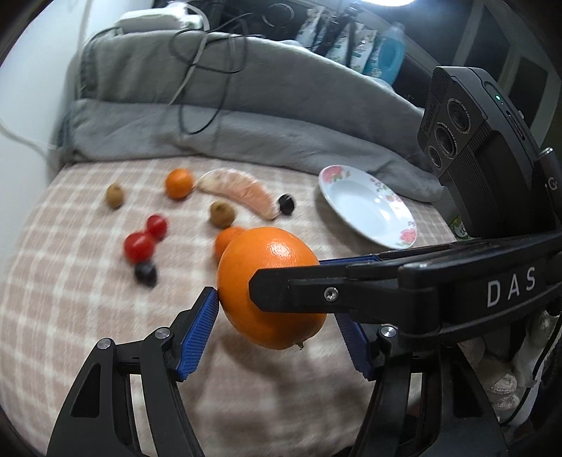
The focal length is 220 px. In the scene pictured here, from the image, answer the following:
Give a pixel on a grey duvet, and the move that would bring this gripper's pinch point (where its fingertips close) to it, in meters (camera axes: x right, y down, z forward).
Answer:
(245, 105), offset (-0.051, -0.245, 0.178)

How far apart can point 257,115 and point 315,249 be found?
22.7 centimetres

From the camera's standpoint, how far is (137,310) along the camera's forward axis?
0.145 metres

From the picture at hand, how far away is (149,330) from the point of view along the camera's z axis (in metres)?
0.138

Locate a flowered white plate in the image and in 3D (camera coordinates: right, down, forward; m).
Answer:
(365,207), at (0.147, -0.042, 0.337)

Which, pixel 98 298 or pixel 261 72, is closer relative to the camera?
pixel 98 298

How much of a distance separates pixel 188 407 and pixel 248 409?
0.148ft

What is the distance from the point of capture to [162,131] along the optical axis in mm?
264

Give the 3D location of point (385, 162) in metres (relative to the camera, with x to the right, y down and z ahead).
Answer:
(0.224, -0.146, 0.388)

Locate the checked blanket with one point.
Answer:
(70,316)

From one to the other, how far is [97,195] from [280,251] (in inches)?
10.12

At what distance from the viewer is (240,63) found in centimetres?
25.0

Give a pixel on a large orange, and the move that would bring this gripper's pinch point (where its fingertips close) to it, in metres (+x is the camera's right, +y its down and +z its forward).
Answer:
(270, 253), offset (-0.003, -0.025, -0.023)

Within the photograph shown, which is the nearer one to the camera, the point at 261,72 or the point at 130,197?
the point at 130,197

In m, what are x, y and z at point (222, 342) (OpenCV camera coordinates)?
(-0.043, 0.087, 0.153)

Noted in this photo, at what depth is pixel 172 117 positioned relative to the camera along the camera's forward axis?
268 millimetres

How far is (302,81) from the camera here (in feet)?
0.941

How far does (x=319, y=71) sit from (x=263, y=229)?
1.023ft

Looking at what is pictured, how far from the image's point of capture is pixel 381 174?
1.319 ft

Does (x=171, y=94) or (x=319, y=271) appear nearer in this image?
(x=319, y=271)

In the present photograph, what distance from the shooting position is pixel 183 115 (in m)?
0.272
